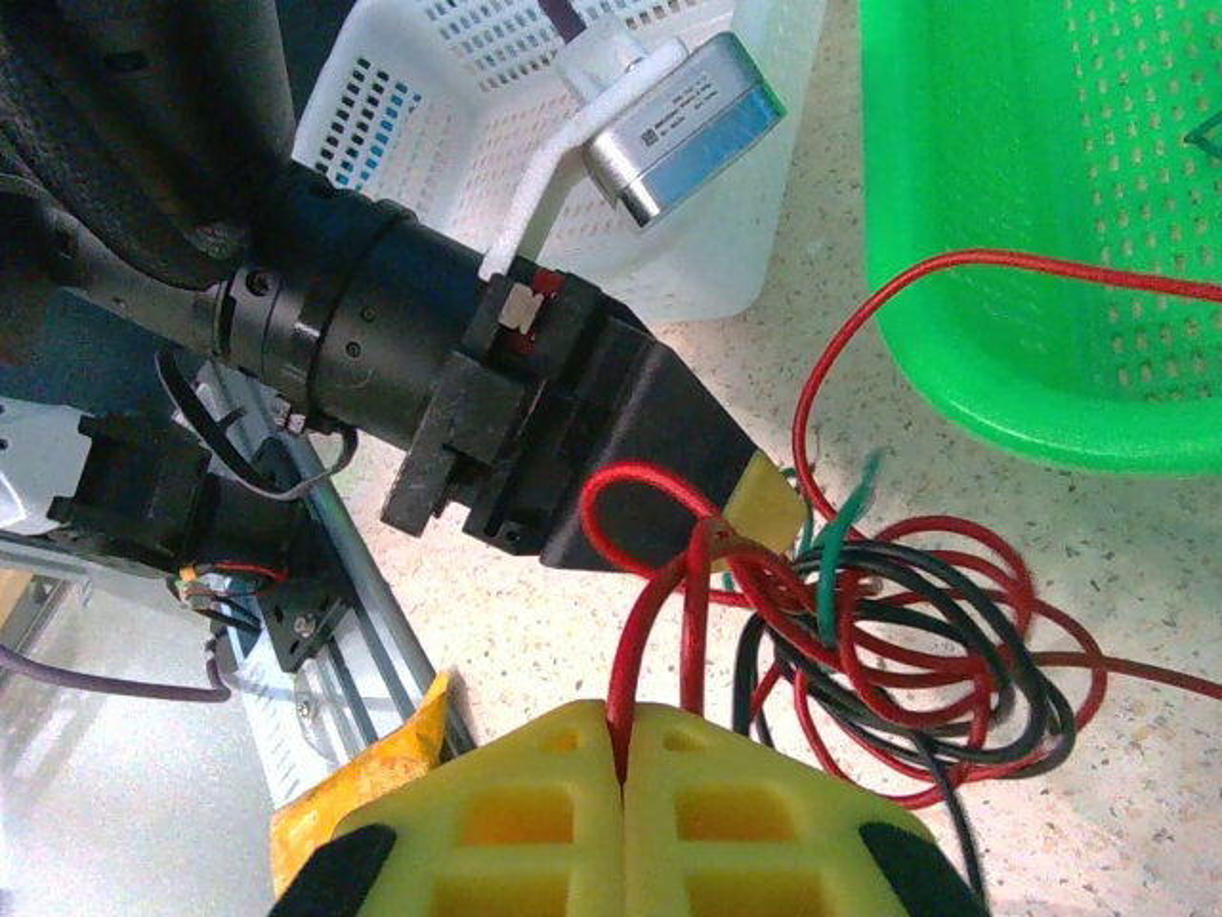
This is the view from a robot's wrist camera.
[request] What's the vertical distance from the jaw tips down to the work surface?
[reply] 18.8 cm
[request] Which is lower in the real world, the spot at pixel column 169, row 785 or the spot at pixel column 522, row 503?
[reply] the spot at pixel column 169, row 785
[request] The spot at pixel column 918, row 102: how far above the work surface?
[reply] 9.2 cm
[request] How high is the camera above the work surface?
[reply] 26.8 cm
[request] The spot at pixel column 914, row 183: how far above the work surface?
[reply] 9.4 cm
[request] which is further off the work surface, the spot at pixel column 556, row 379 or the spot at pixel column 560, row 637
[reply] the spot at pixel column 556, row 379
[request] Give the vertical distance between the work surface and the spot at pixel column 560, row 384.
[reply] 15.6 cm
